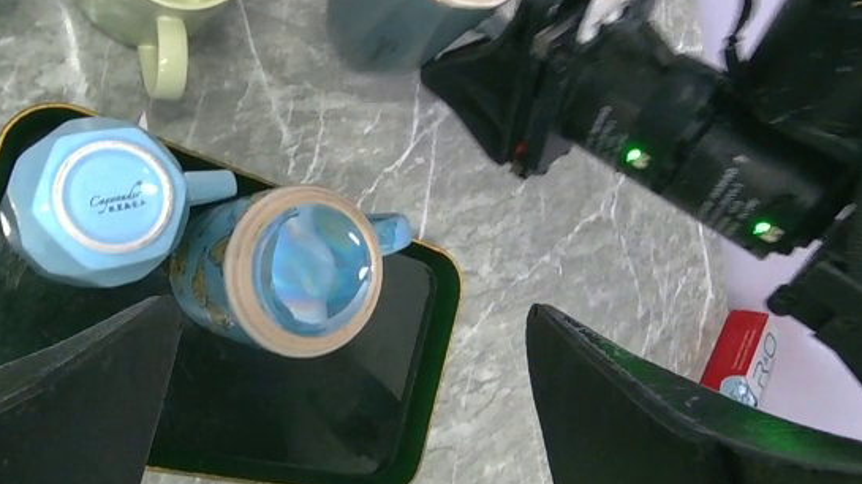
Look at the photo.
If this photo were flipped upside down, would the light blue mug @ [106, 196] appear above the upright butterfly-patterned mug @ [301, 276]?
No.
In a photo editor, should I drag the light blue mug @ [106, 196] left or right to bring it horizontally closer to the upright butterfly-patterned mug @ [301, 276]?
Right.
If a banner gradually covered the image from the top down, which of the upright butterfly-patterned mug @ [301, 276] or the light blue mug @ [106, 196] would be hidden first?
The light blue mug.
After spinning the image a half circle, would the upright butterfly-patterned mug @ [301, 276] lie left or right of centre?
Right.
